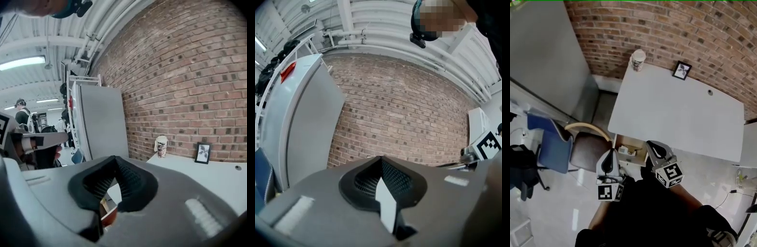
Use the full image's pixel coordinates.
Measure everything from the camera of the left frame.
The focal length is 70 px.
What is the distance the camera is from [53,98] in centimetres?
268.2

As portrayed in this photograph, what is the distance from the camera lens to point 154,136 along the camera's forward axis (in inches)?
27.82

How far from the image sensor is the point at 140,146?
2.850ft

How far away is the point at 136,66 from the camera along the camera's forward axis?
67.3 cm

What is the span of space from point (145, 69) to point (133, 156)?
1051 millimetres

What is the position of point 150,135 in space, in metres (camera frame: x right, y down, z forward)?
(0.278, 0.122, 0.741)

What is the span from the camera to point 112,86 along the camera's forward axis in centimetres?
105.1

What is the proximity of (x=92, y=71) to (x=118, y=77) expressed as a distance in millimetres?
1228

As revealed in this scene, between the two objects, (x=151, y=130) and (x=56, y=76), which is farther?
(x=56, y=76)

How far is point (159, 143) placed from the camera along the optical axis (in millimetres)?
556

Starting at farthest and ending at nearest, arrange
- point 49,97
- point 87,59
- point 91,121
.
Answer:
1. point 49,97
2. point 87,59
3. point 91,121

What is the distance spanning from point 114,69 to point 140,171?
1230 mm

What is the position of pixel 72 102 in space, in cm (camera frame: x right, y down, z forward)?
(-53.7, -21.6, 63.8)

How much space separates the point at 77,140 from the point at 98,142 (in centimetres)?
51.0

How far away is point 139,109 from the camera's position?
783 mm

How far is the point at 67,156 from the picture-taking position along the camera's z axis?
1.91 m

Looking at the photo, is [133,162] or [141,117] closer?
[133,162]

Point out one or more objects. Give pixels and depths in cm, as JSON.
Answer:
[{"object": "cup", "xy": [161, 146], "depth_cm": 55.3}]
